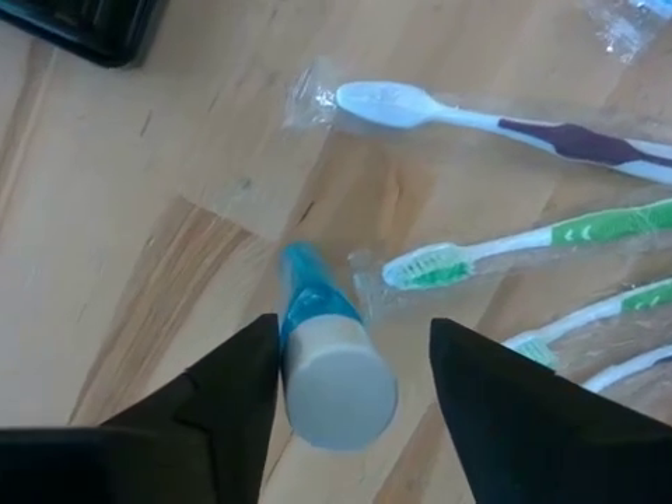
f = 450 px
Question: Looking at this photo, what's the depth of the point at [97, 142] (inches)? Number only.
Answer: 7.1

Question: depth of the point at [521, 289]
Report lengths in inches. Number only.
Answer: 8.7

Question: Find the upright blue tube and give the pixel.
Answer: [325, 360]

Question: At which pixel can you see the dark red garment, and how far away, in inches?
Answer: not in this picture

